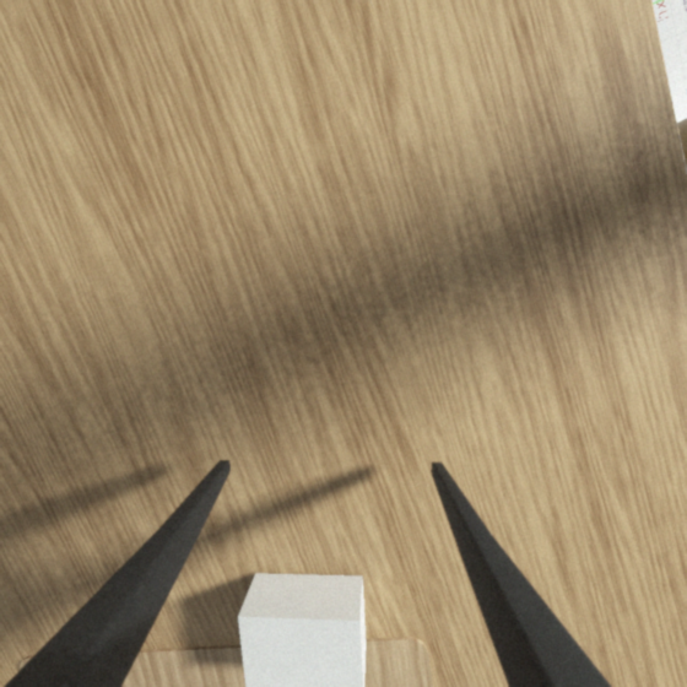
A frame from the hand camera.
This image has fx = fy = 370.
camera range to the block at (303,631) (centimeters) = 14.1
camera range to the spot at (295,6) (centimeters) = 12.6
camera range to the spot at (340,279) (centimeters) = 14.0
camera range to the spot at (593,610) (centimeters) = 15.5
